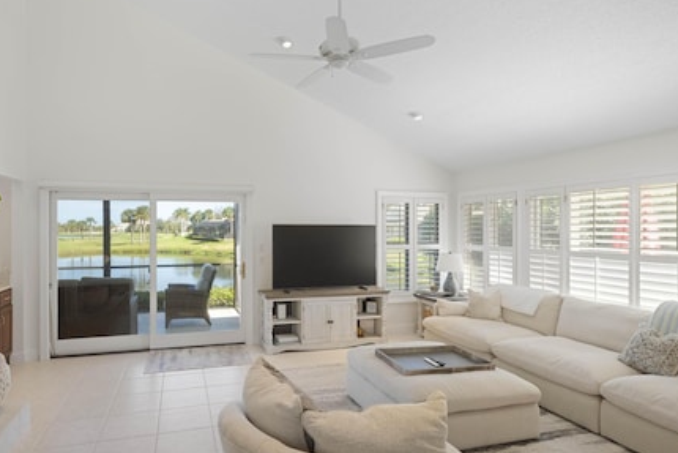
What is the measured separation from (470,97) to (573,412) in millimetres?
2898

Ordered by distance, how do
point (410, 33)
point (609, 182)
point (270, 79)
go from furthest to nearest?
point (270, 79)
point (609, 182)
point (410, 33)

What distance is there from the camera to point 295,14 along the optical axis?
3.67 m

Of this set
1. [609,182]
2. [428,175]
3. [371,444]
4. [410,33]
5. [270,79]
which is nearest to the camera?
[371,444]

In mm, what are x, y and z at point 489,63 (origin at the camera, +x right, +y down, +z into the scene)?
(1230, -1363, 3653)

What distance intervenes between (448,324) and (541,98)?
244 centimetres

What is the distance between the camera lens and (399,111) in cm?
496

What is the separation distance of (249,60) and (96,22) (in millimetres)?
1798

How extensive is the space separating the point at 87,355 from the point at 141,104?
3.06m

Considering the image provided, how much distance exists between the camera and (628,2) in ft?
8.88

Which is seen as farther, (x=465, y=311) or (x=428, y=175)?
(x=428, y=175)

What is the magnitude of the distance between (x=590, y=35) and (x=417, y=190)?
10.6 feet

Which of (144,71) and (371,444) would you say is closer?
(371,444)

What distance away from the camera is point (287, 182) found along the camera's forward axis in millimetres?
5318

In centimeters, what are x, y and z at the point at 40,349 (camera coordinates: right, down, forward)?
(-342, 141, 414)

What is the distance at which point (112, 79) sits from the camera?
447cm

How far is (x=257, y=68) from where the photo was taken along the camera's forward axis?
509cm

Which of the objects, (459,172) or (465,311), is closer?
(465,311)

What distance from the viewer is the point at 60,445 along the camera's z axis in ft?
8.29

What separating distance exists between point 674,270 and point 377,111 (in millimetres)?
3260

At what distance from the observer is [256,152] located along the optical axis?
5152mm

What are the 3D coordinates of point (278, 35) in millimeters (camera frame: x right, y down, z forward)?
(-646, -1926, 4089)

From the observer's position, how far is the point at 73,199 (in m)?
4.40
